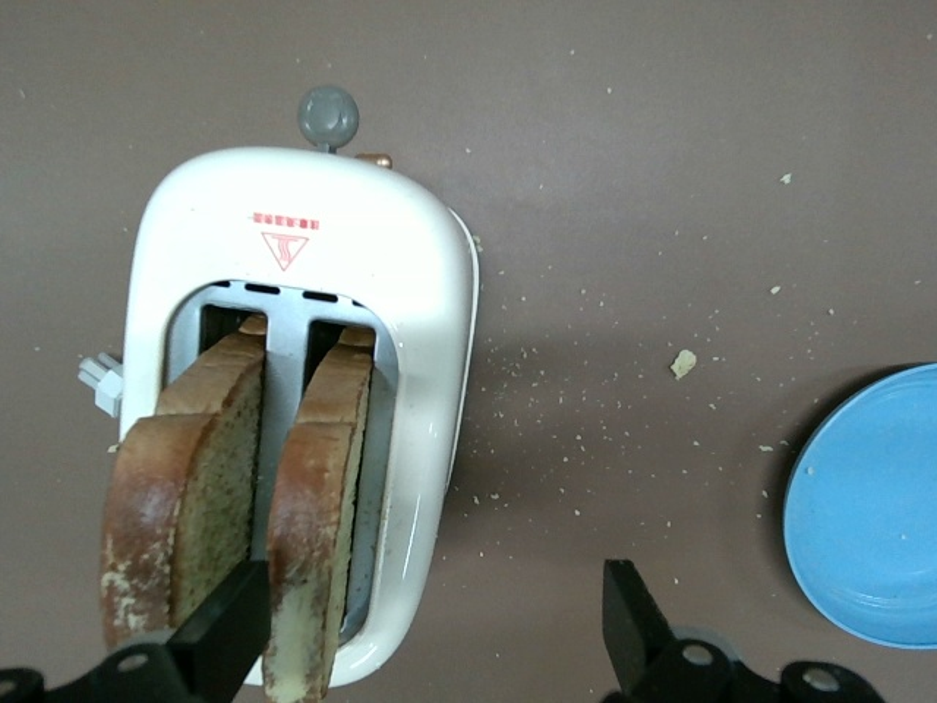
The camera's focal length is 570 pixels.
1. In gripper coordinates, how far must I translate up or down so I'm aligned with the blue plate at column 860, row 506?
Down: 57 mm.
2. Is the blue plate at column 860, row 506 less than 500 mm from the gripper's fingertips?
Yes.
